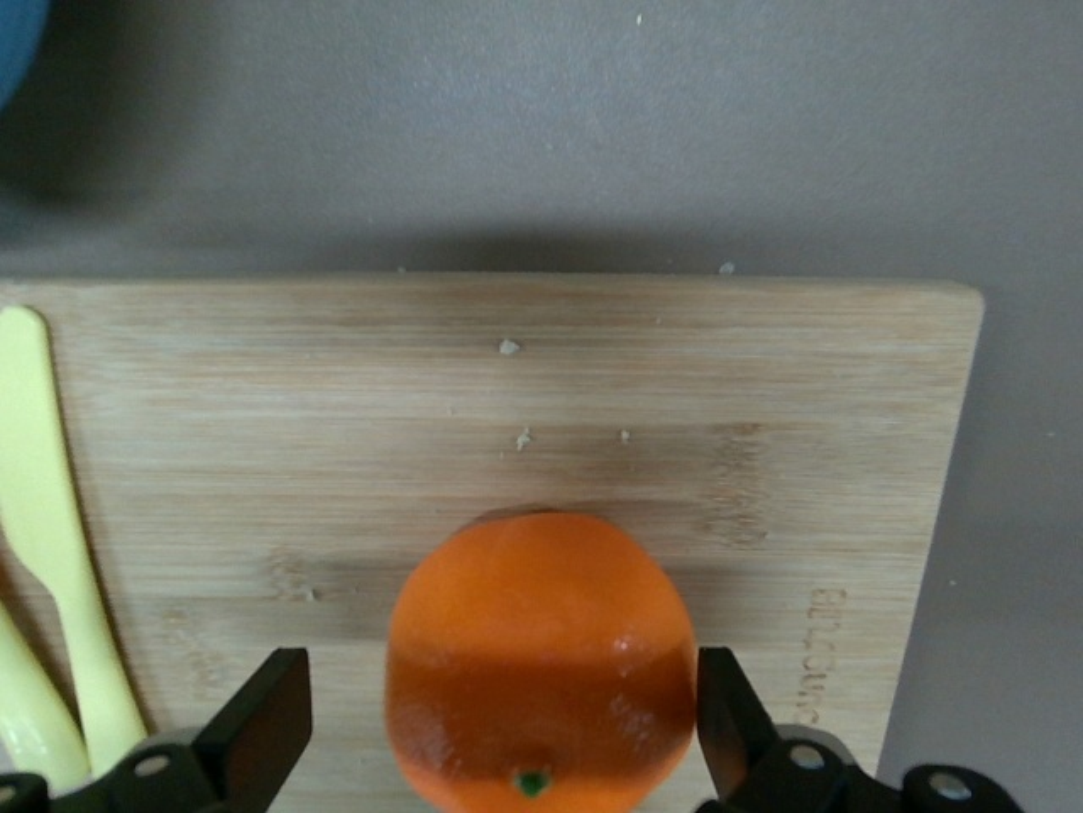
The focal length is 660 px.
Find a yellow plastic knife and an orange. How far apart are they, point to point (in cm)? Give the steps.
Yellow plastic knife: pixel (53, 508), depth ≈ 17.5 cm
Orange: pixel (542, 652), depth ≈ 13.2 cm
Difference across the image ≈ 13.4 cm
Depth difference = 17.5 - 13.2 = 4.3 cm
Distance = sqrt(difference across the image^2 + depth difference^2) = sqrt(13.4^2 + 4.3^2) = 14.1 cm
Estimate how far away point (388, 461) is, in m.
0.172
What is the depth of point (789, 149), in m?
0.158
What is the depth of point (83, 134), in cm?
15.8
